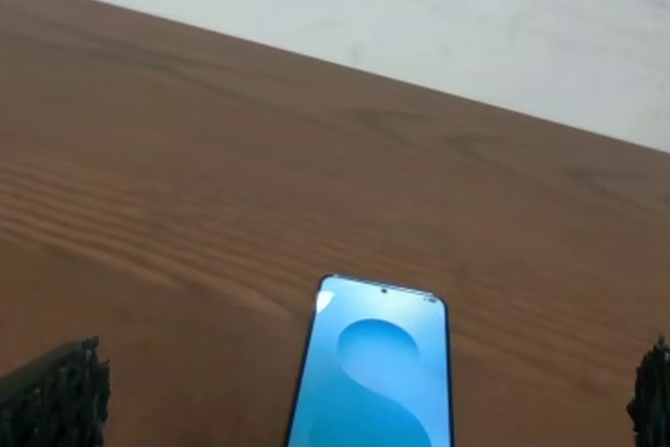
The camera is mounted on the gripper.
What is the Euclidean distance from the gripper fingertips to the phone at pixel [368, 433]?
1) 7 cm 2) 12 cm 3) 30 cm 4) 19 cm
4
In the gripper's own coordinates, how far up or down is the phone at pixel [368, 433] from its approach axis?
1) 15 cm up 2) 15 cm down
2
